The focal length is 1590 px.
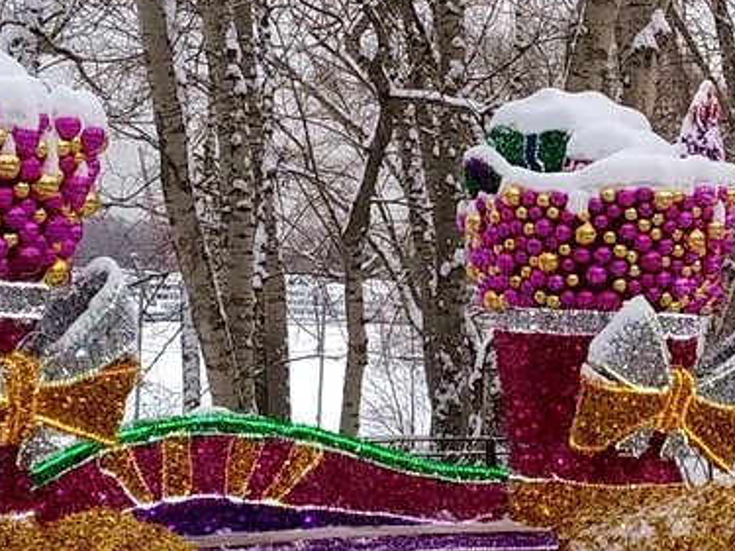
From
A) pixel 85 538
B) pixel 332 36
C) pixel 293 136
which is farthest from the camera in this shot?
pixel 293 136

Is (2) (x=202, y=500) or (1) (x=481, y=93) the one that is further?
(1) (x=481, y=93)

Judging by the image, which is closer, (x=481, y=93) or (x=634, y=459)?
(x=634, y=459)

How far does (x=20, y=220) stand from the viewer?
632 centimetres

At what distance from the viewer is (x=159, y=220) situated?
24.7 m

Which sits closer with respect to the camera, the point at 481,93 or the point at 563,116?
the point at 563,116

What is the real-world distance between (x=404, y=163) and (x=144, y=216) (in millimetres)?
10669

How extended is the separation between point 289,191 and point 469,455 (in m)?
10.2

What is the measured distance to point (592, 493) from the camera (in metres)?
8.47

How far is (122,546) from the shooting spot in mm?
5943

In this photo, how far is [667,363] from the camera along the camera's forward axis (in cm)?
834

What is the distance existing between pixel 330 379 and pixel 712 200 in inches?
2515

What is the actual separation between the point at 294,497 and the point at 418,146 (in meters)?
8.86

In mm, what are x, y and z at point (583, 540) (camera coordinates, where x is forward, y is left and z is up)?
(8308, -1140, -1398)

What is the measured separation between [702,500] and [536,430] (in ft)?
3.56

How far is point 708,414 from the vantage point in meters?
8.47

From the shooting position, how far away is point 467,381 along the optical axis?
51.2 ft

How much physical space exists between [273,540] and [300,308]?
1301 inches

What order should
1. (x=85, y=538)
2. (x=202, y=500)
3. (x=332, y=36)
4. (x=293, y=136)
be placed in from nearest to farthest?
(x=85, y=538) → (x=202, y=500) → (x=332, y=36) → (x=293, y=136)

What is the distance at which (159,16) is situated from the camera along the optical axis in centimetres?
1048

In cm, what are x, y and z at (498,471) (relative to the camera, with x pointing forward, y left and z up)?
(896, -74, -111)

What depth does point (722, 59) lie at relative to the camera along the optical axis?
1961 cm

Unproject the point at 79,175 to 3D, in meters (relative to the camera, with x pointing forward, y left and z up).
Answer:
(6.62, 1.17, 0.40)
